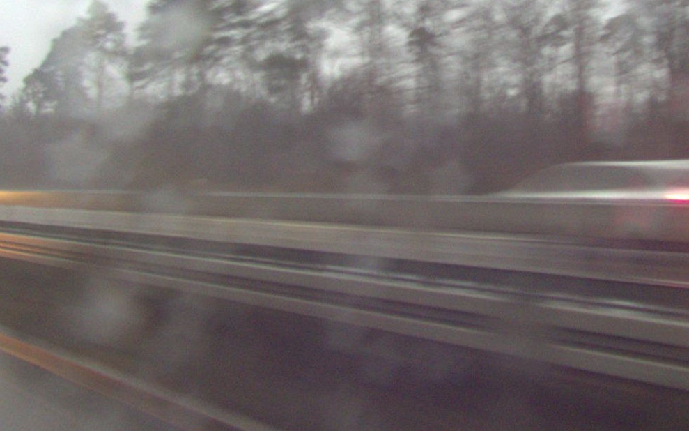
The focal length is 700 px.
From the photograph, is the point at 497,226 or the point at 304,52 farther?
the point at 304,52

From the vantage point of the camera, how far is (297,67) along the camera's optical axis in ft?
147

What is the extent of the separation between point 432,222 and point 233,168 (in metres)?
52.1

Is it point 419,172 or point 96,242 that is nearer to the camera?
point 96,242

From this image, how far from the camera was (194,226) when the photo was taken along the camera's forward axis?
6406 millimetres

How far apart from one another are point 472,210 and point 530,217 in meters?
0.41

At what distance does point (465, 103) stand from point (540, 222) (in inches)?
1381

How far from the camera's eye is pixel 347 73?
167ft

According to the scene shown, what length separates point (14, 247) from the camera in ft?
28.8

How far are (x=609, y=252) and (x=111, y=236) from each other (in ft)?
21.6

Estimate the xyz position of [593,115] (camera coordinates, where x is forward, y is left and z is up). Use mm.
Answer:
(33374, -12411, 4816)

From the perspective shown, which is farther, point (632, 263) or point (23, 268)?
point (23, 268)

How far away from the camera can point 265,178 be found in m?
51.4

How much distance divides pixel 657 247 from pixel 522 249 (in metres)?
0.76

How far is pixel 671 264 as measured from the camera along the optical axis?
3.34 metres

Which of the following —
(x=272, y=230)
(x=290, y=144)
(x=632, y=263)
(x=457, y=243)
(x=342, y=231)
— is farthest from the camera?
(x=290, y=144)

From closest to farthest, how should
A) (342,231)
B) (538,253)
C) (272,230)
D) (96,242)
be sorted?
(538,253), (342,231), (272,230), (96,242)

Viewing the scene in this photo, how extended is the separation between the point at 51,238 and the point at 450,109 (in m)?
29.9

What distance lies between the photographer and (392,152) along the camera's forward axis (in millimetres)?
40284

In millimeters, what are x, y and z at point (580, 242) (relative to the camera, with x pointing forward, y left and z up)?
(3541, -1231, -136)

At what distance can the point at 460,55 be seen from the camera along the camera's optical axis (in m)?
38.0

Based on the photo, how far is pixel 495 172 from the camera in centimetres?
3624

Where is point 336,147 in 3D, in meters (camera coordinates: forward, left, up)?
(4.96, 0.05, 0.47)
